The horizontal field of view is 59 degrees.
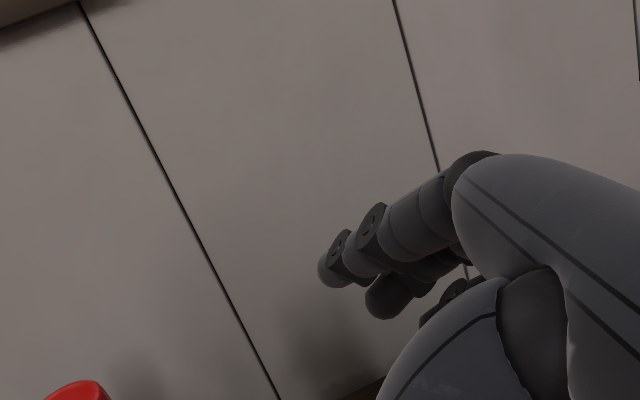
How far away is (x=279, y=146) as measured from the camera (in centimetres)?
43.9

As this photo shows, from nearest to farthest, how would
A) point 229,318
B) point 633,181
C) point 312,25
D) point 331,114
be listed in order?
point 312,25
point 331,114
point 229,318
point 633,181

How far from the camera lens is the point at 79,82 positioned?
38.3 centimetres

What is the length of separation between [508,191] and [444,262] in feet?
0.301

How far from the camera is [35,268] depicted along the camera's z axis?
0.419 meters

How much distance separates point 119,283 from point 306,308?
0.523 feet

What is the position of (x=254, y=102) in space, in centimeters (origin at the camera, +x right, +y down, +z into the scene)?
(-4.9, -7.3, 42.1)

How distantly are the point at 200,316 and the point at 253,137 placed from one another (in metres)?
0.159

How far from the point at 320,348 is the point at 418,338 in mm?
439

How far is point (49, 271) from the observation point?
423 mm

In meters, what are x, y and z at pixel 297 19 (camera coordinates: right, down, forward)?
(-0.016, -0.132, 0.409)

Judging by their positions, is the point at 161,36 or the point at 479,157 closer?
the point at 479,157

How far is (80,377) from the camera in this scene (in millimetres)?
460

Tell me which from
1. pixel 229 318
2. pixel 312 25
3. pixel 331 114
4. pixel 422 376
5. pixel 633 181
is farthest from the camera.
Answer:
pixel 633 181

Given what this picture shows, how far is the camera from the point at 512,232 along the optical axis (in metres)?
0.097

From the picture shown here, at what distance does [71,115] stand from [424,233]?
1.046 ft

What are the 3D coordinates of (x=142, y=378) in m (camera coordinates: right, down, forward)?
(-0.151, 0.152, 0.477)

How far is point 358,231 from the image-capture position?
183mm

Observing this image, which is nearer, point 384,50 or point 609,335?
point 609,335

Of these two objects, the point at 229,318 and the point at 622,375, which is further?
the point at 229,318

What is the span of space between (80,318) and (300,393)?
8.31 inches

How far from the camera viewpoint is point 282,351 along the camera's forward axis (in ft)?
1.664

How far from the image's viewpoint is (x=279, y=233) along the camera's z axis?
0.465m
